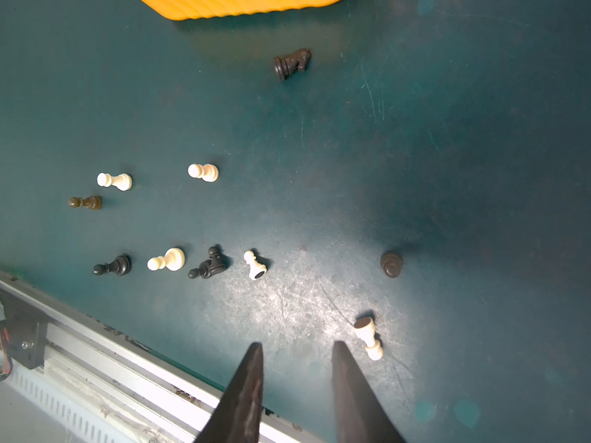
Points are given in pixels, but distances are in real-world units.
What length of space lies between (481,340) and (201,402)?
10.30 inches

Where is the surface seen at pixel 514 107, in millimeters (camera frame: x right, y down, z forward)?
(150, -73, 174)

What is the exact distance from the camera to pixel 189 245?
25.7 cm

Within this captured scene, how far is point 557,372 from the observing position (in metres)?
0.171

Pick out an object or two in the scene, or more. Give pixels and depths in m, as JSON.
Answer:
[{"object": "fallen cream pawn", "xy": [368, 338], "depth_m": 0.194}]

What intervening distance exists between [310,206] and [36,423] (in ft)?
1.555

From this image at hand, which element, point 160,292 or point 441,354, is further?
point 160,292

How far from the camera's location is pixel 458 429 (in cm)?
18.9

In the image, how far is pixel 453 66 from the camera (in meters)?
0.184

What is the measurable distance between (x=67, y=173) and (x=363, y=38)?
1.241ft

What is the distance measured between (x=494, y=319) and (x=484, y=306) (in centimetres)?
1.0

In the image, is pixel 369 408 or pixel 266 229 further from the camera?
pixel 266 229

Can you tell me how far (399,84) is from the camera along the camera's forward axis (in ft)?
0.639

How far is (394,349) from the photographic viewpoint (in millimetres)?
201

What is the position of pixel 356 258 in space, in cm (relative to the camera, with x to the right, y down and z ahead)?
(5.0, 2.9, 20.7)

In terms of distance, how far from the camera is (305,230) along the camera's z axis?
220 millimetres

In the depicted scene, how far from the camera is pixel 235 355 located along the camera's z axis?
24.4 centimetres
